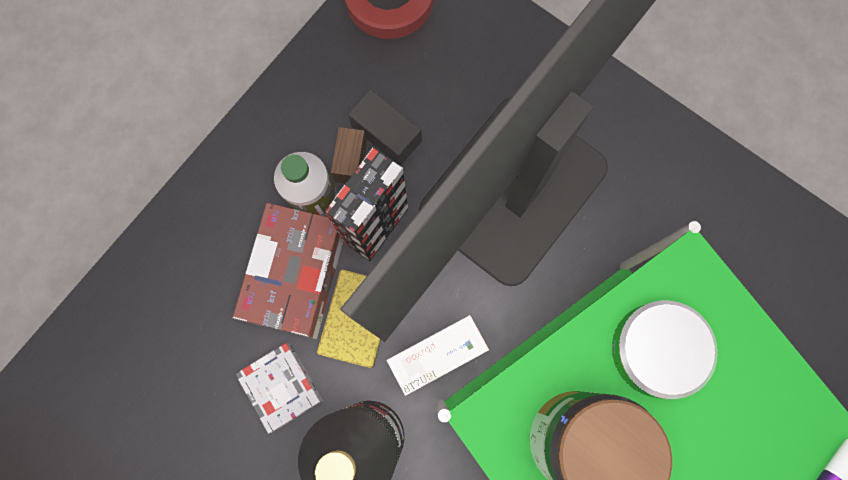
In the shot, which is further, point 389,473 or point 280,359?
point 280,359

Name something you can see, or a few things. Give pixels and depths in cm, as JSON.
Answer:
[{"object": "box", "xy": [290, 271], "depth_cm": 82.3}]

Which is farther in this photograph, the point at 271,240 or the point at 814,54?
the point at 814,54

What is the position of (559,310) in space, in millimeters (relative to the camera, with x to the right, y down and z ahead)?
(173, 90, 873)

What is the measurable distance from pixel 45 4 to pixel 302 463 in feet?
6.306

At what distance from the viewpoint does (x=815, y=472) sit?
60.4 cm

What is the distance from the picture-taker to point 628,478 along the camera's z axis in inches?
18.90

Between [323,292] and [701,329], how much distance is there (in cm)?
43.9

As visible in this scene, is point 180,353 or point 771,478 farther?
point 180,353

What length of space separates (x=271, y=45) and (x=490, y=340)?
1.392m

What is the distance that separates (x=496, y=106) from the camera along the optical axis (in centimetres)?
92.7

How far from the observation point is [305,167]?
0.775 m

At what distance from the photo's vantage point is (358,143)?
87.3cm

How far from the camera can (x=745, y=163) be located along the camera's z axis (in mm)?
909

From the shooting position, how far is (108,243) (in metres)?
1.852

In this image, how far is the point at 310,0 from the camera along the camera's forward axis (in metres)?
1.986

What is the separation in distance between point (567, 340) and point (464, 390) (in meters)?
0.252

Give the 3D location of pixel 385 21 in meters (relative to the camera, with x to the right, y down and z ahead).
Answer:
(-0.052, -0.293, 0.915)
